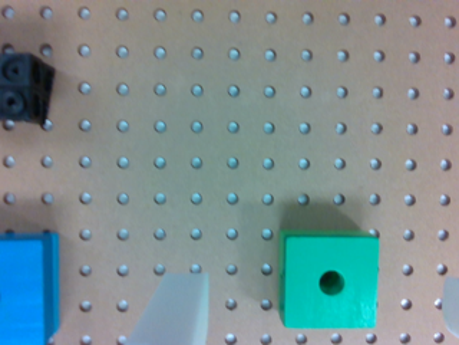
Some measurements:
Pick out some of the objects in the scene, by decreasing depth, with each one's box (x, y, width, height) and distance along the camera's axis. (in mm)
- green cube: [280, 230, 99, 98]; 308 mm
- blue cube: [0, 233, 59, 112]; 277 mm
- black plastic block: [0, 53, 55, 71]; 260 mm

